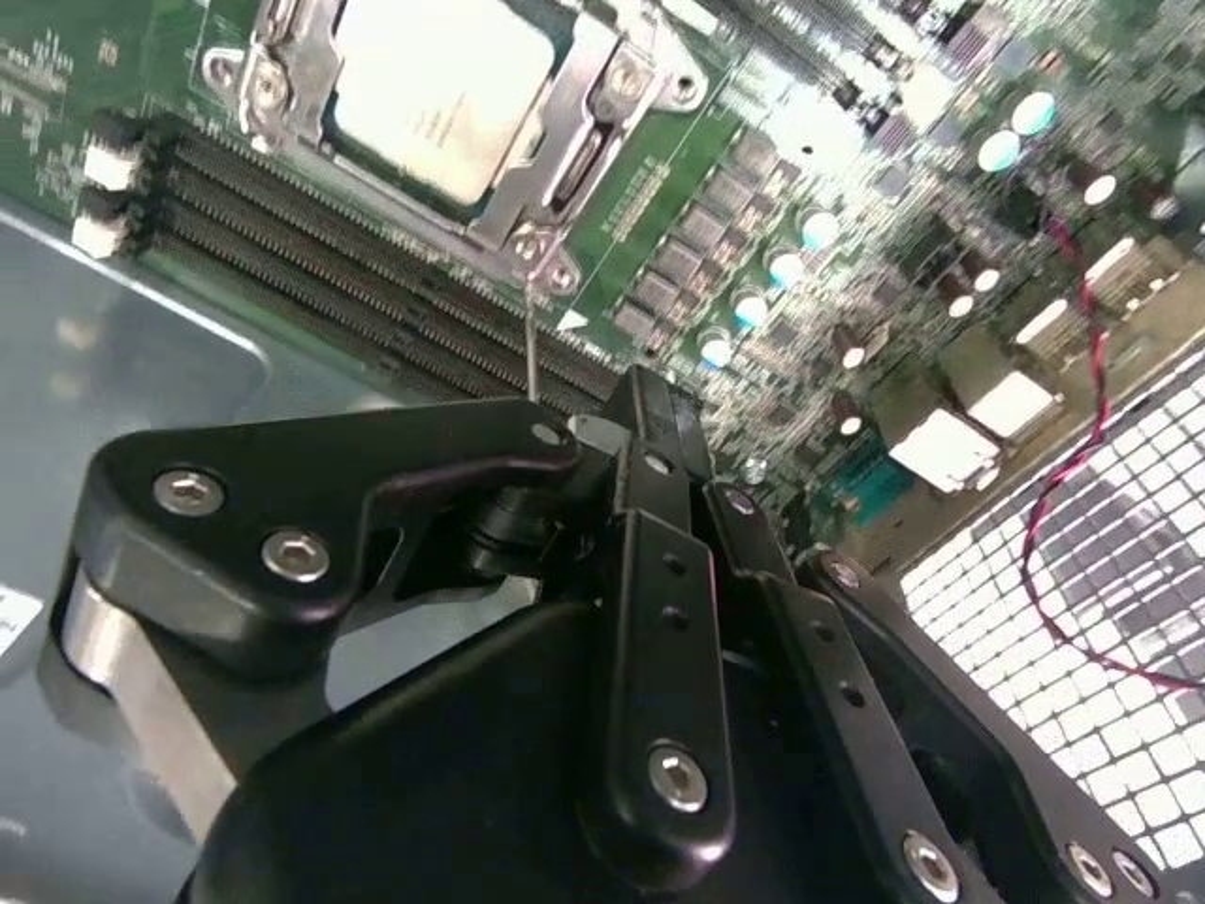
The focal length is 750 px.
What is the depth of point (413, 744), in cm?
6.4
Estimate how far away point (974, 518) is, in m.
0.19
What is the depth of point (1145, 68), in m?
0.16
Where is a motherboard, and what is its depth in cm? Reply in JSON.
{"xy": [787, 206], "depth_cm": 18.6}
